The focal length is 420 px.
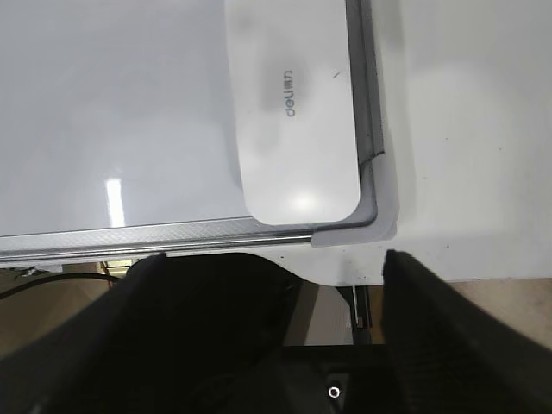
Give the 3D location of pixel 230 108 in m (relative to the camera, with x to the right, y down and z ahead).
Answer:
(-0.028, -0.050, 0.252)

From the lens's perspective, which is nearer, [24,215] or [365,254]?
[365,254]

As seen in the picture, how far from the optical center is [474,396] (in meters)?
0.069

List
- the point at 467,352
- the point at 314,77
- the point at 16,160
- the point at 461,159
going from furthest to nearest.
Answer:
the point at 16,160
the point at 461,159
the point at 314,77
the point at 467,352

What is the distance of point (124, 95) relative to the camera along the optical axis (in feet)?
0.872

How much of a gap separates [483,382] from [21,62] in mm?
314

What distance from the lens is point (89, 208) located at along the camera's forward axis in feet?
0.908

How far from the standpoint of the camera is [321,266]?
0.261 metres

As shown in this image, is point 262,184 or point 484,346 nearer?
point 484,346

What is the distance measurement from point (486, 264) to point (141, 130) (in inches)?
8.64

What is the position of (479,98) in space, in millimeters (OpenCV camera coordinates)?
(111, -51, 234)

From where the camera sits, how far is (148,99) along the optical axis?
0.862 feet

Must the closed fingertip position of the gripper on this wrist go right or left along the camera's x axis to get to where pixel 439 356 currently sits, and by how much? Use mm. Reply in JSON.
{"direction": "right", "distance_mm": 33}

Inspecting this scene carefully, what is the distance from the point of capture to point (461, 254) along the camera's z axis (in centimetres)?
24.5

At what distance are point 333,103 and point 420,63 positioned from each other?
6.7 cm

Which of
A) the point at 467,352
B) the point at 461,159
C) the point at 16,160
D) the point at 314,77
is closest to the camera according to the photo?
the point at 467,352

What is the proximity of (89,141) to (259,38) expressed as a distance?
0.135m

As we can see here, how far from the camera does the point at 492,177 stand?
0.237 metres

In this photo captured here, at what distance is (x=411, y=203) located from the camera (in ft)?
0.811

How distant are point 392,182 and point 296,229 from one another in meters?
0.060

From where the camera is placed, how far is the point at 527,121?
231mm

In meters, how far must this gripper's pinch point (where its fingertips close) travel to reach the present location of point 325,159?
0.103

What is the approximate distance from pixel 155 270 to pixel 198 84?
6.75 inches

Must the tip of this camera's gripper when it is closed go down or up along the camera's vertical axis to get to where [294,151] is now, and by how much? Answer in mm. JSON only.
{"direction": "up", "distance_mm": 46}

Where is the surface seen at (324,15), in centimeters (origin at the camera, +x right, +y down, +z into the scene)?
(2.3, -8.5, 20.6)

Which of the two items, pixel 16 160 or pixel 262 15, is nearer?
pixel 262 15

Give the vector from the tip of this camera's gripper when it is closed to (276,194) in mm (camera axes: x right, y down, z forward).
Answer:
(0, -24, 100)
